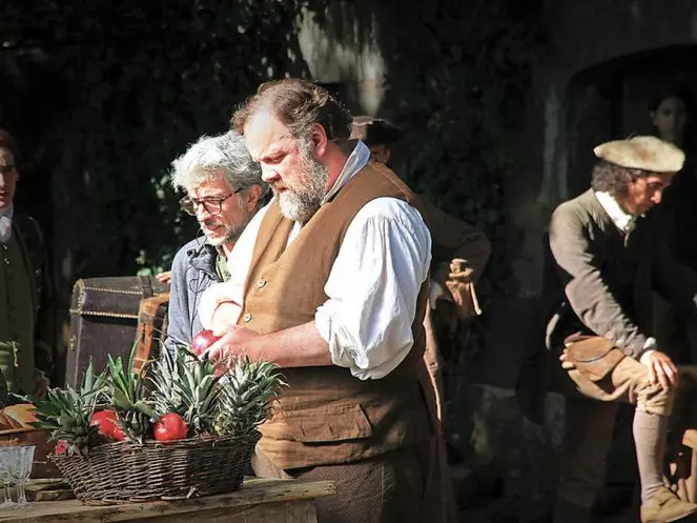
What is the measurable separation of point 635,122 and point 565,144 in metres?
0.34

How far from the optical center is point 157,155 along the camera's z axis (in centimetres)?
1288

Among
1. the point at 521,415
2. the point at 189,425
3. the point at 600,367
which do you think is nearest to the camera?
the point at 189,425

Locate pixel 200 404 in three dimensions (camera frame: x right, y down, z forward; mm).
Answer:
(-316, 305, 5237)

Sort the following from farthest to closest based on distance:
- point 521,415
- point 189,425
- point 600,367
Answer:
point 521,415
point 600,367
point 189,425

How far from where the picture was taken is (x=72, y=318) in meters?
9.80

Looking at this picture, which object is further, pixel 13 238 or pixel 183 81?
pixel 183 81

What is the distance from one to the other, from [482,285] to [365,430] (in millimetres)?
5913

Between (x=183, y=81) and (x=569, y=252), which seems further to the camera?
(x=183, y=81)

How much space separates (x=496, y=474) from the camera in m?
11.5

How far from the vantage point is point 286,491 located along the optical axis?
5350 mm

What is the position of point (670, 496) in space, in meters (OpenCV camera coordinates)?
(1.21, 0.88, 9.22)

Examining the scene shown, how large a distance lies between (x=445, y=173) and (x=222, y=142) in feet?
15.7

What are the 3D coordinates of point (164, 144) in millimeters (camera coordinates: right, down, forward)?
(-962, -610, 12848)

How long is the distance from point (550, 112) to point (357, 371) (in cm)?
580

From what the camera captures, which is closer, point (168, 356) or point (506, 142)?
point (168, 356)

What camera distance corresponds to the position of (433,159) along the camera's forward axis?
11838 millimetres

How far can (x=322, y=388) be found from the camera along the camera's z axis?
5.97 meters

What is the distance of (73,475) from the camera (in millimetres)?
5171

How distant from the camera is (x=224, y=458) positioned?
524 centimetres

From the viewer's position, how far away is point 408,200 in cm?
608

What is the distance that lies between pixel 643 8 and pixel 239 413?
6.03m

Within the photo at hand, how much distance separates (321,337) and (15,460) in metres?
0.89
